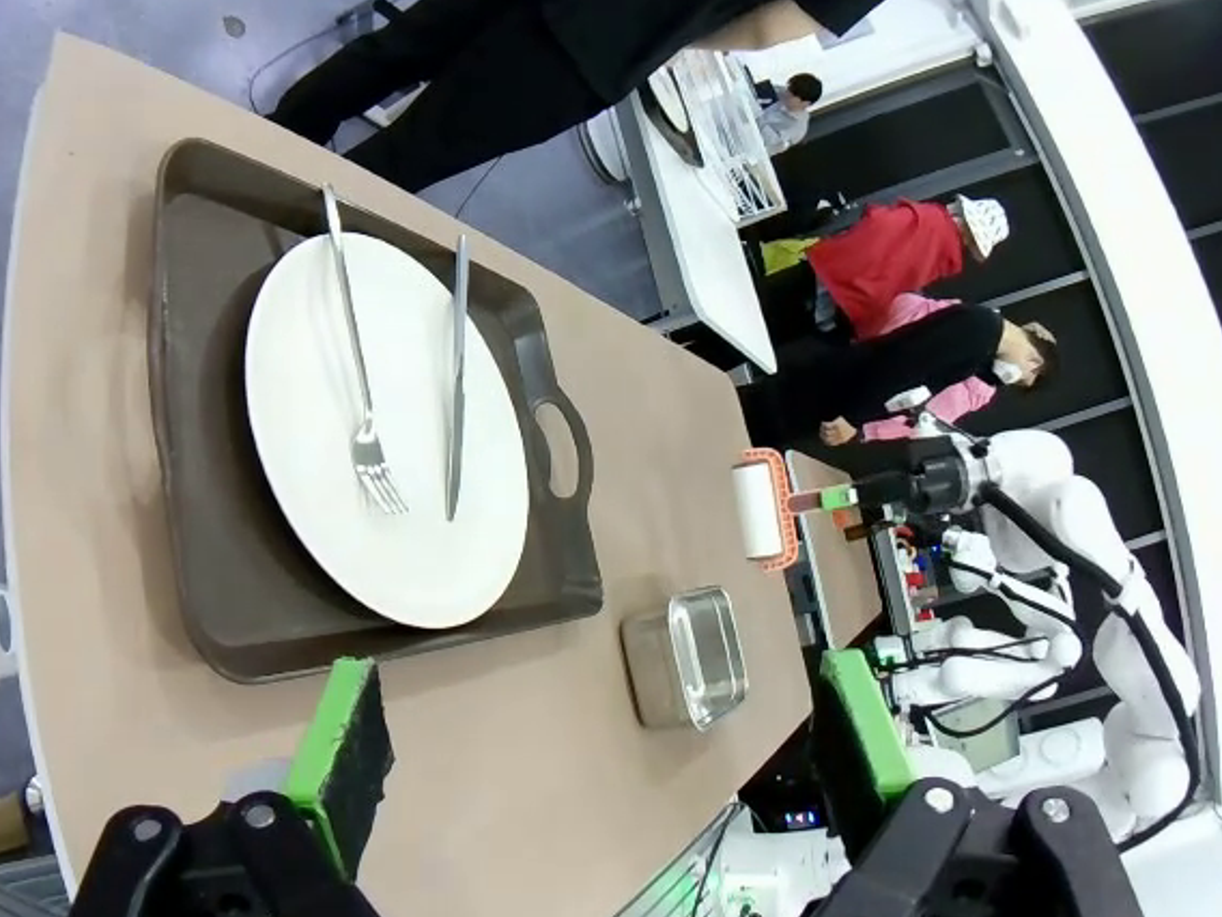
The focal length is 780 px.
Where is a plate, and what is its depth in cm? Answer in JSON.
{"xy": [388, 435], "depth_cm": 47.7}
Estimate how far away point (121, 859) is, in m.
0.082
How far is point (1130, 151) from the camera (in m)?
3.350
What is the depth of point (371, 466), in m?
0.448
